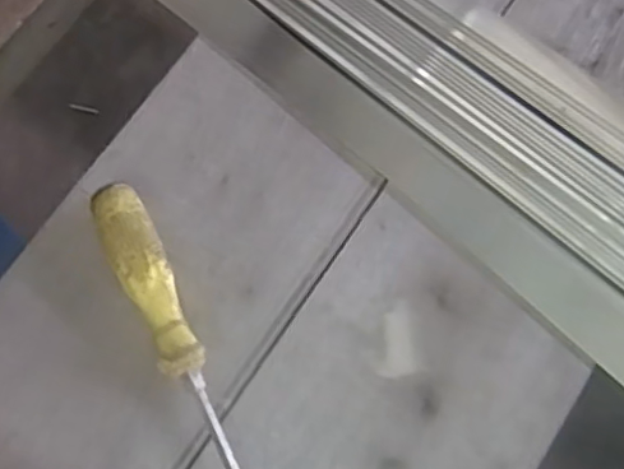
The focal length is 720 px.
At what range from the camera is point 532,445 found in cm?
38.8

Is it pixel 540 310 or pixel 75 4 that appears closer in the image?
pixel 540 310

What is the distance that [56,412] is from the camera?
1.288 feet

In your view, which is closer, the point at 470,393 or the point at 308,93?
the point at 470,393

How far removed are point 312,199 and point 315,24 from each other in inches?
4.40

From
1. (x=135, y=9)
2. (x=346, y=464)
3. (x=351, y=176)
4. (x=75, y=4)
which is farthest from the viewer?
(x=135, y=9)

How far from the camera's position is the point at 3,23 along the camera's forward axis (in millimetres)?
582

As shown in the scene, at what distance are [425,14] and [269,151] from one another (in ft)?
0.43

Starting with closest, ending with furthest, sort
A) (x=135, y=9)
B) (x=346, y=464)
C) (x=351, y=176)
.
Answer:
1. (x=346, y=464)
2. (x=351, y=176)
3. (x=135, y=9)

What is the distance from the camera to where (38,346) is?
1.318 ft

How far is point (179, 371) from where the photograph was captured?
377 millimetres

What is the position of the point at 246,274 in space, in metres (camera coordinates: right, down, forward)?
(-0.037, 0.023, 0.411)

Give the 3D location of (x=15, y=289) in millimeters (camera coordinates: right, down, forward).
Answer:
(-169, 32, 407)

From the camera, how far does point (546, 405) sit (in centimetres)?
39.6

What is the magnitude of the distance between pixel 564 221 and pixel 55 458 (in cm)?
30.9

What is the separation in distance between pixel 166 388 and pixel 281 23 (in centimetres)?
23.0

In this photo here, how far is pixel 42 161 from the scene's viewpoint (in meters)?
1.11

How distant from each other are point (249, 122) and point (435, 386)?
0.616ft

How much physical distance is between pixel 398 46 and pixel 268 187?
11.9 centimetres

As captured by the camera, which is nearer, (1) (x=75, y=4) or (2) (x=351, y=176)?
(2) (x=351, y=176)

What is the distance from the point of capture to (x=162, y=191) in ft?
1.39

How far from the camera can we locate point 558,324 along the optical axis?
0.40m

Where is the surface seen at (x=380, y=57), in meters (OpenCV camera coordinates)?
(0.042, -0.108, 0.438)
